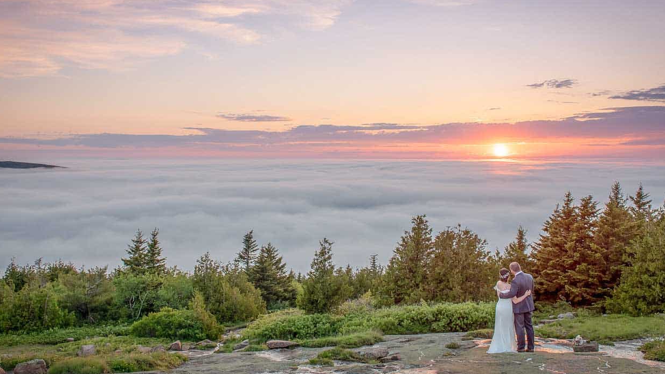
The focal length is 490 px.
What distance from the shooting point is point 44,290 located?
22.6 metres

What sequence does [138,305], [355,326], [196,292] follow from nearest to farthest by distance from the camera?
[355,326] → [196,292] → [138,305]

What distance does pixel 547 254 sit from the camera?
25805mm

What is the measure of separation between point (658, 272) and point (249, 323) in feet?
58.7

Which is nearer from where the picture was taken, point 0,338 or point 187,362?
point 187,362

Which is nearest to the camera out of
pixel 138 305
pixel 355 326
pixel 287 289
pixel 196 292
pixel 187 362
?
pixel 187 362

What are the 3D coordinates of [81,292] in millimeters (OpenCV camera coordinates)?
(-13444, 5676, 25446)

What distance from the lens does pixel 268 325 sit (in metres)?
18.4

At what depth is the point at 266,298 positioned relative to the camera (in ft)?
153

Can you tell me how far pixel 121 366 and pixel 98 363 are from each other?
1.75ft

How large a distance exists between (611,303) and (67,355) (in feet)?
69.2

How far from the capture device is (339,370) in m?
11.3

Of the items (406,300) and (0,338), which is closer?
(0,338)

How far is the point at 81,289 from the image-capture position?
25739 millimetres

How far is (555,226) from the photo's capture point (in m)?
26.3

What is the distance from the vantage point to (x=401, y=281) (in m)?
25.7

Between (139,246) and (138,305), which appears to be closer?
(138,305)

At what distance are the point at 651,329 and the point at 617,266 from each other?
27.9 ft

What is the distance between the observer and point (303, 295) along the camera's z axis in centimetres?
2241

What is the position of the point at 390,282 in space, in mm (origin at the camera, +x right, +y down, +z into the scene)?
(3050, 5054, 25869)

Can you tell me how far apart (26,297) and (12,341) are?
257cm

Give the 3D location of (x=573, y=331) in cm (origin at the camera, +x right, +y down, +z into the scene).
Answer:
(761, 460, 1571)

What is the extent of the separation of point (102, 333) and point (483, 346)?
16954 mm
